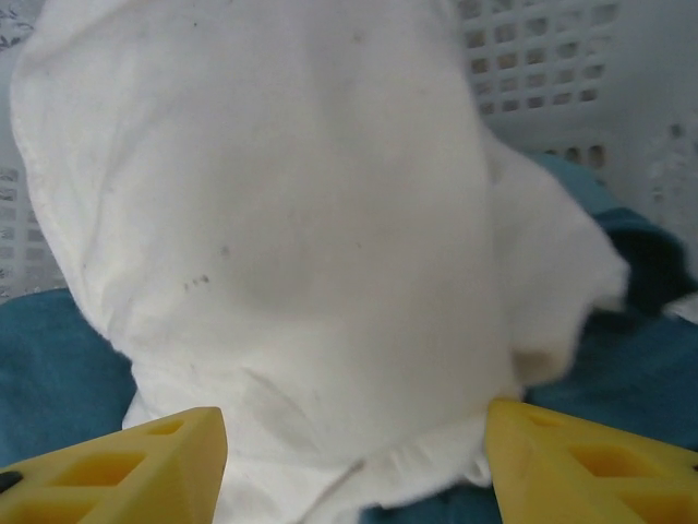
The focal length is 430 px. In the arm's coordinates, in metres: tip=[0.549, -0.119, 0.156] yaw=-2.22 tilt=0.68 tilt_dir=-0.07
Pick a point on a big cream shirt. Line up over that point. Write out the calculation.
Big cream shirt: pixel (295, 219)
Where the gripper would land: (379, 409)
Offset right in the picture ≈ -0.016 m
Offset up in the picture ≈ 0.047 m
Picture right, in the arm's axes = (cos(yaw), sin(yaw)) = (cos(-2.22), sin(-2.22)) = (-0.605, -0.797)
Picture up, in the arm's axes = (-sin(yaw), cos(yaw)) = (0.797, -0.605)
Move = offset right * picture right + offset up * picture up = -0.016 * (-0.605, -0.797) + 0.047 * (0.797, -0.605) = (0.047, -0.016) m
New position = tip + move = (0.549, -0.119) + (0.047, -0.016) = (0.596, -0.135) m
Length of the move = sqrt(0.047^2 + (-0.016)^2) = 0.050 m
Lined up before moving (within 0.02 m)? 0.050 >= 0.02, so no
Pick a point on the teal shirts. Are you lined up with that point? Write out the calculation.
Teal shirts: pixel (56, 360)
Where the gripper would land: (379, 409)
Offset right in the picture ≈ -0.178 m
Offset up in the picture ≈ 0.003 m
Picture right, in the arm's axes = (cos(yaw), sin(yaw)) = (cos(-2.22), sin(-2.22)) = (-0.605, -0.797)
Picture up, in the arm's axes = (-sin(yaw), cos(yaw)) = (0.797, -0.605)
Move = offset right * picture right + offset up * picture up = -0.178 * (-0.605, -0.797) + 0.003 * (0.797, -0.605) = (0.110, 0.140) m
New position = tip + move = (0.549, -0.119) + (0.110, 0.140) = (0.659, 0.021) m
Length of the move = sqrt(0.110^2 + 0.140^2) = 0.178 m
Lined up (within 0.02 m)? 0.178 >= 0.02, so no
